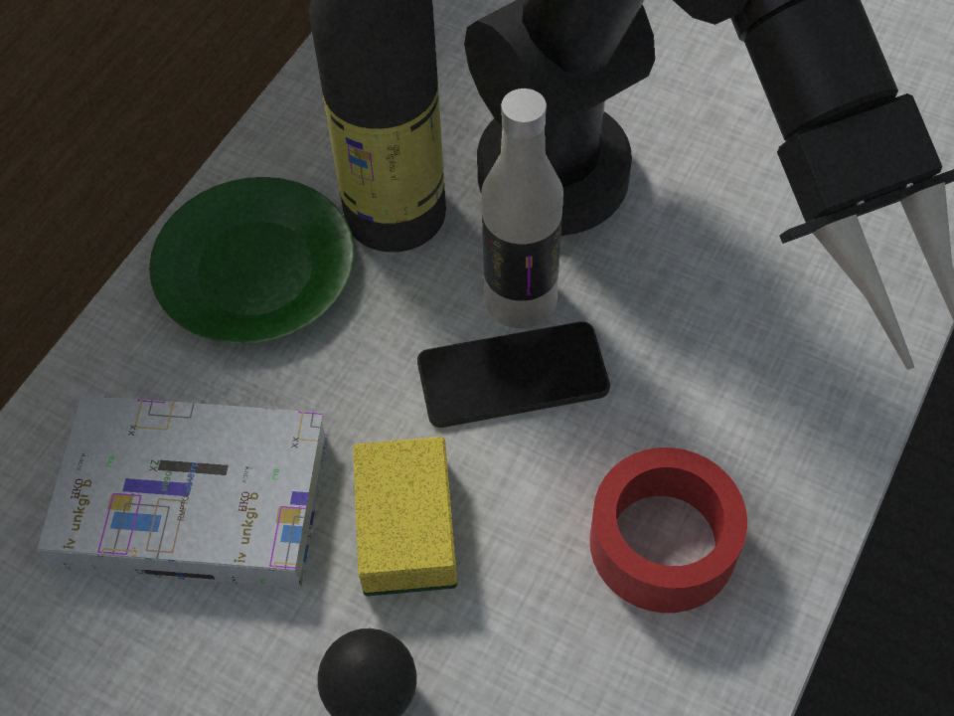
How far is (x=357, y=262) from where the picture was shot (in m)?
1.10

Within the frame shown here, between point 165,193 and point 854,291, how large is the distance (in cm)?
84.7

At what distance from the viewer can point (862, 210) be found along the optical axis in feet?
2.61

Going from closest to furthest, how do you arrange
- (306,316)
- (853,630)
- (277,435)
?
(277,435)
(306,316)
(853,630)

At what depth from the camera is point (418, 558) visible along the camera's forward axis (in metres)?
0.91

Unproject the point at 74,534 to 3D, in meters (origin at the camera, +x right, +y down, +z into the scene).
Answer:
(-0.288, 0.126, 0.934)

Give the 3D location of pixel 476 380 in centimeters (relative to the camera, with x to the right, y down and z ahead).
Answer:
(0.0, 1.8, 102.5)

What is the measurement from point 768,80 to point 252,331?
1.502 ft

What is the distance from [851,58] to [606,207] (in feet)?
1.12

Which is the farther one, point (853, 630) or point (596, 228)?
point (853, 630)

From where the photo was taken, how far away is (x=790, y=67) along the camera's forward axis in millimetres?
787

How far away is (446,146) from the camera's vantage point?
45.69 inches

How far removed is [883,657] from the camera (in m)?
1.81

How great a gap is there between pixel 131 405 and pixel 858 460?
1.813ft

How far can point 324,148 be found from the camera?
116.2 cm

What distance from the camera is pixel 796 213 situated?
111.4 centimetres

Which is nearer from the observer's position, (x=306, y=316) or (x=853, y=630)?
(x=306, y=316)
